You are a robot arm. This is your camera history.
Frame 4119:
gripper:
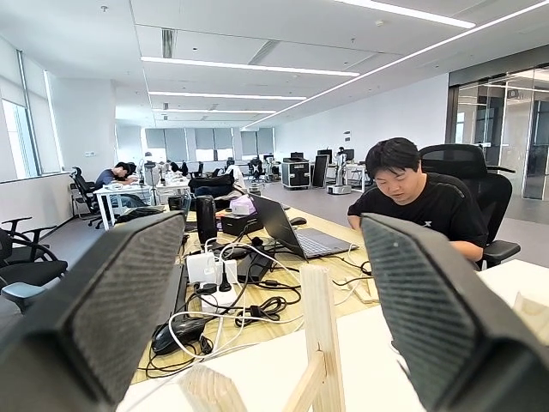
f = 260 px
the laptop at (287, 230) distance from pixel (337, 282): 26.9 cm
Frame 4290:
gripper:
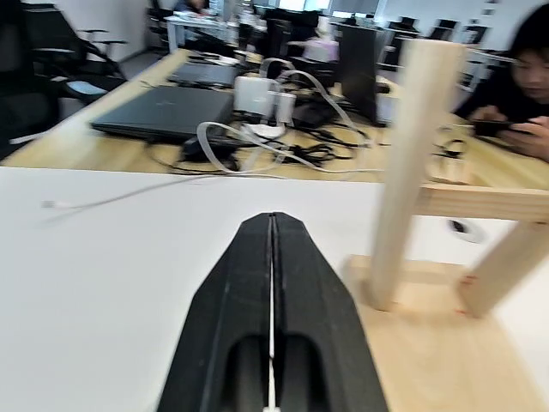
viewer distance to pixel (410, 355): 20.9 cm
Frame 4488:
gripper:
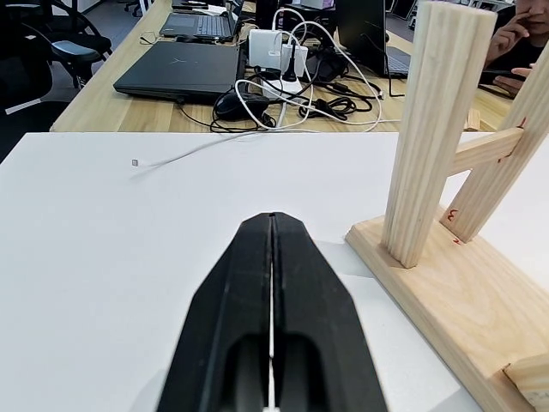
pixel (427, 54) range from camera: 15.9 cm
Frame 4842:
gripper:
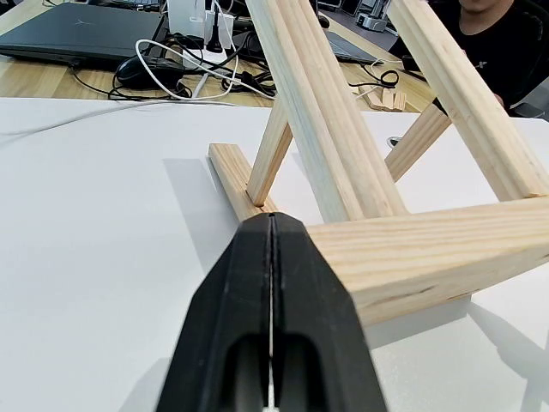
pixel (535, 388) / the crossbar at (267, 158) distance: 29.2 cm
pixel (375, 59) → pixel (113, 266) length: 100.5 cm
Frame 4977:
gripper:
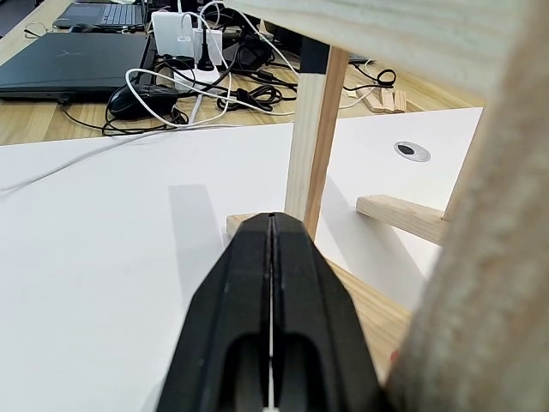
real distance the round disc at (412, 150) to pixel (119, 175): 45.3 cm
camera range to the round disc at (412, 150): 45.4 cm
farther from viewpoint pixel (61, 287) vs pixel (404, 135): Pixel (404, 135)
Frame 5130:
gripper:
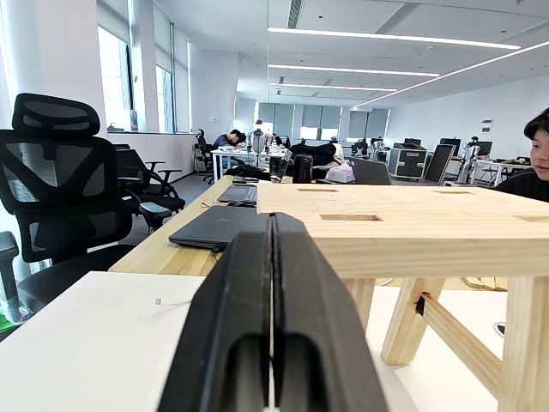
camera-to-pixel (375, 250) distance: 12.4 cm
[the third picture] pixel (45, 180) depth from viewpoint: 32.8 cm
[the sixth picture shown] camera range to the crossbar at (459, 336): 22.6 cm
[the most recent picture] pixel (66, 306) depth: 40.5 cm
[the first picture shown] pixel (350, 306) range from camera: 64.8 cm
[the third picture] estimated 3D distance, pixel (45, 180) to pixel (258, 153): 28.5 cm
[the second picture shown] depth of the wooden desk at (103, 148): 48.0 cm
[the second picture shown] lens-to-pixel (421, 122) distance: 15.0 cm
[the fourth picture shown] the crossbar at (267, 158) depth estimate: 20.8 cm
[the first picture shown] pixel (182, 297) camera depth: 69.6 cm
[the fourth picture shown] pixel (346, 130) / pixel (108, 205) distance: 22.6 cm
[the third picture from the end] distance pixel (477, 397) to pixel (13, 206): 40.9 cm
